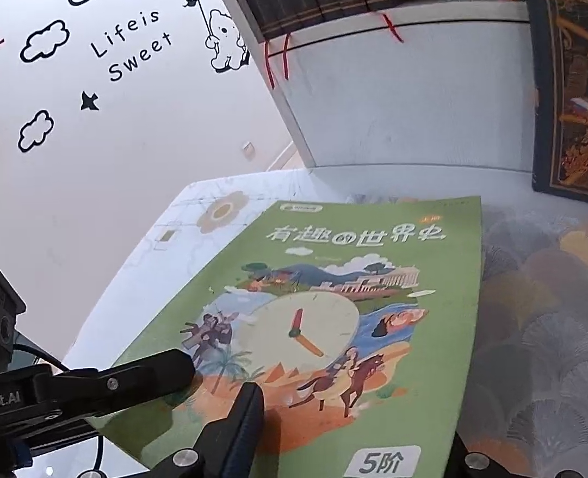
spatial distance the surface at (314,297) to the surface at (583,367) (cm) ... 18
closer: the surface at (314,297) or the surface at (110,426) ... surface at (110,426)
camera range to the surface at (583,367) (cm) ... 14
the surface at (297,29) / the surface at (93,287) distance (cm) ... 128
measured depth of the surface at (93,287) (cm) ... 122
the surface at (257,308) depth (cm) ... 17
